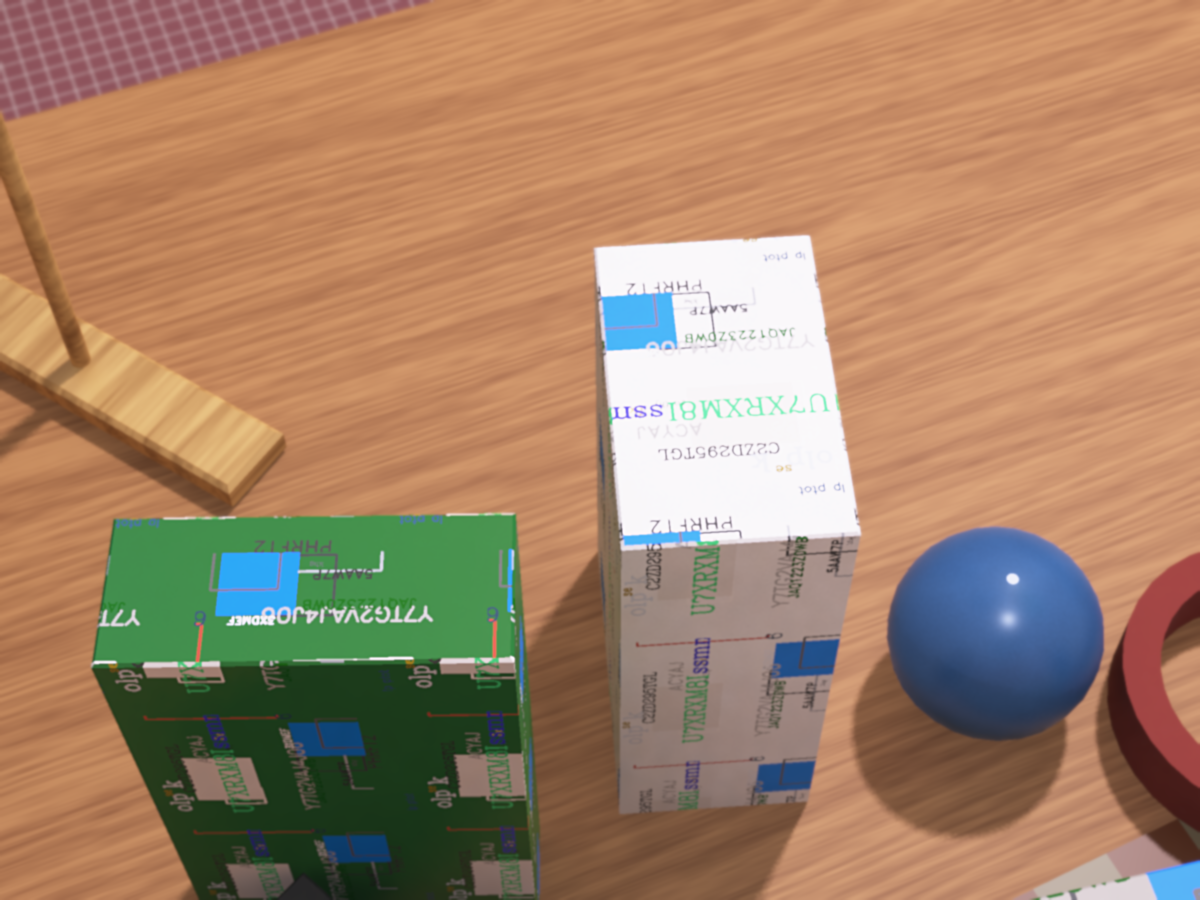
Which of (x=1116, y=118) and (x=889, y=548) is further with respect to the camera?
(x=1116, y=118)

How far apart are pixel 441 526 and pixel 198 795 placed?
0.334ft

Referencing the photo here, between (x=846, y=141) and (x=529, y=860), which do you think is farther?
(x=846, y=141)

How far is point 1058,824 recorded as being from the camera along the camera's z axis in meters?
0.612

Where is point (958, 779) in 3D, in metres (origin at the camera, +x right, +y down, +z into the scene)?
(0.114, 0.104, 0.621)

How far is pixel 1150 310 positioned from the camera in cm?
72.7

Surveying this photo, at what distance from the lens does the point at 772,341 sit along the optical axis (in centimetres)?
51.8

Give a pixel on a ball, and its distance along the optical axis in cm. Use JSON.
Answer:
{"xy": [995, 633], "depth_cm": 58.0}

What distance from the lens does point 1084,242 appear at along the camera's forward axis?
74.6 cm

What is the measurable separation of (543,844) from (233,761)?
0.509 feet

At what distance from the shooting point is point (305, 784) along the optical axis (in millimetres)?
491

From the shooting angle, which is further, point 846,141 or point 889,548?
point 846,141

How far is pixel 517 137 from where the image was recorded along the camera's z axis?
77.8 centimetres

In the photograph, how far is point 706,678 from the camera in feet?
1.780

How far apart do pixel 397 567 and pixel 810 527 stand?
0.105 meters

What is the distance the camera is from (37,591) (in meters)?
0.662

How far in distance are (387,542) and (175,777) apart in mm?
88

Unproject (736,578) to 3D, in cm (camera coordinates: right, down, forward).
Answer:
(3.5, 3.3, 49.8)
